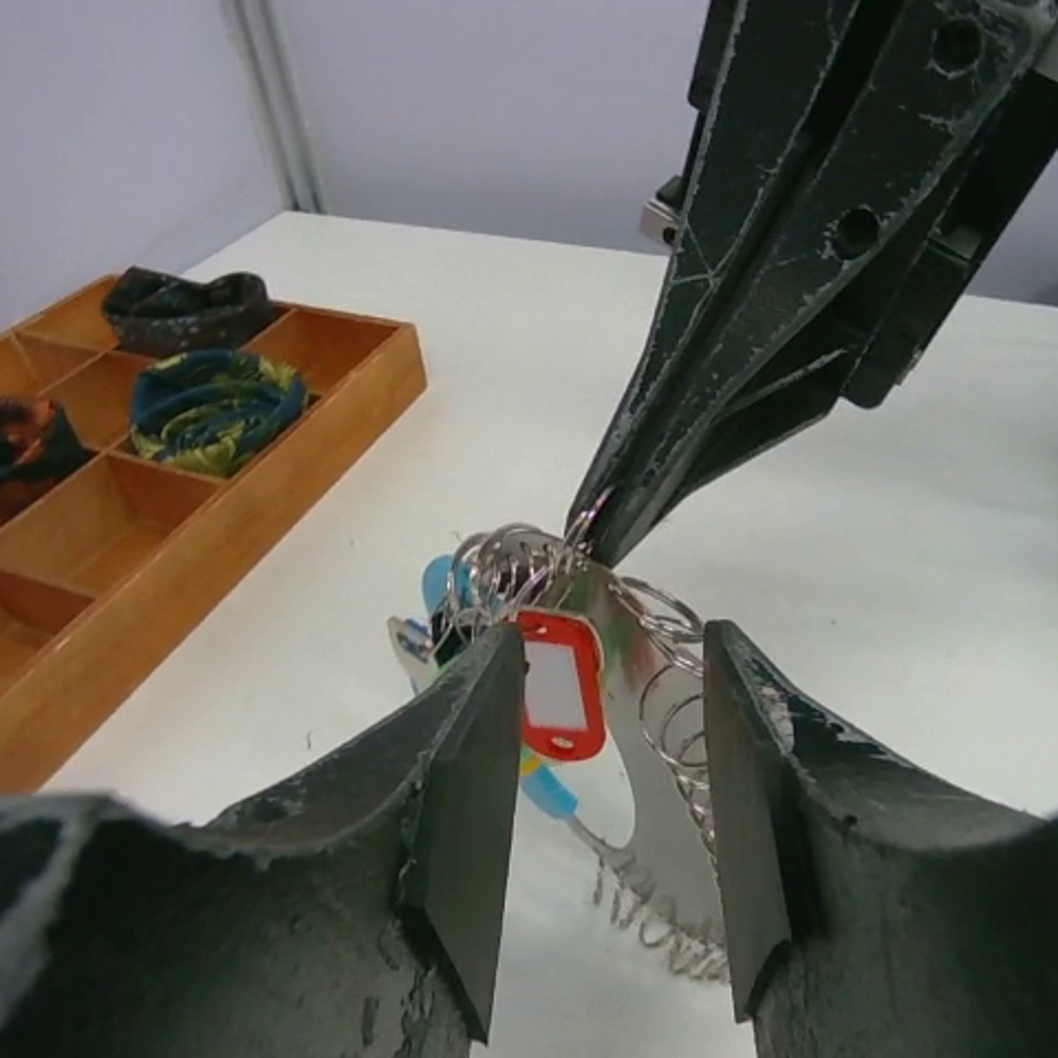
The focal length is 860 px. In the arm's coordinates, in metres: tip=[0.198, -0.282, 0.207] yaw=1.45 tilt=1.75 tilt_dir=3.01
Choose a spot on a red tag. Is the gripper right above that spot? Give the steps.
Red tag: pixel (563, 717)
Where the gripper would land: (663, 1050)
Error right in the picture ≈ -0.014 m
Error up in the picture ≈ 0.019 m
Picture right, in the arm's axes = (cos(yaw), sin(yaw)) = (cos(1.45), sin(1.45)) = (0.121, 0.993)
Picture up, in the arm's axes = (-sin(yaw), cos(yaw)) = (-0.993, 0.121)
Move = error right × picture right + error up × picture up = -0.014 × (0.121, 0.993) + 0.019 × (-0.993, 0.121) = (-0.021, -0.012) m
Target = tip + move = (0.198, -0.282) + (-0.021, -0.012) = (0.177, -0.294) m
Length of the move = √((-0.021)² + (-0.012)²) = 0.024 m
Lined up (within 0.02 m)? 0.024 ≥ 0.02, so no
